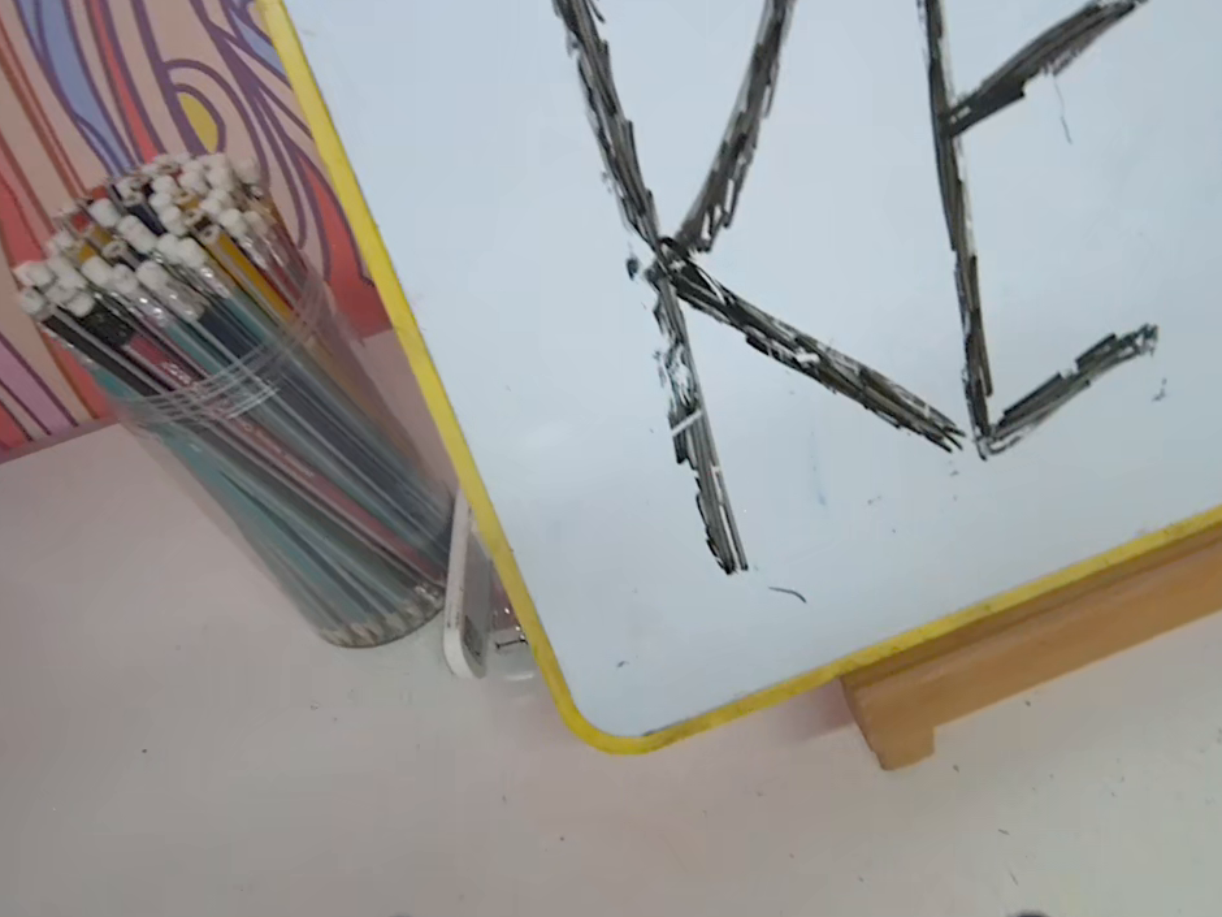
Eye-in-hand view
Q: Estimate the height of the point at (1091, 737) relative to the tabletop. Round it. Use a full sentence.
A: Relative to the tabletop, the height of the point at (1091, 737) is 0cm.
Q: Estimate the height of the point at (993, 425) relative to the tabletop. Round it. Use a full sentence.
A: Relative to the tabletop, the height of the point at (993, 425) is 10cm.
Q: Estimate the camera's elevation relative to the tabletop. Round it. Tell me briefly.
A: The lens's height over the tabletop is 30cm.
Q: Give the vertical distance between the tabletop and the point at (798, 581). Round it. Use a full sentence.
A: Measured up from the tabletop, the point at (798, 581) is at 8cm.
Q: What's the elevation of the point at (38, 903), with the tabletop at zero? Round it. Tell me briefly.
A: The point at (38, 903) is 0cm above the tabletop.
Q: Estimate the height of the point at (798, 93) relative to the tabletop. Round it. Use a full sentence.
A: Relative to the tabletop, the height of the point at (798, 93) is 19cm.
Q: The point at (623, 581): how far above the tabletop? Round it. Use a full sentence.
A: Relative to the tabletop, the height of the point at (623, 581) is 10cm.
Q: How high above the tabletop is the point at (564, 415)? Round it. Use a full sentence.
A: Measured up from the tabletop, the point at (564, 415) is at 14cm.
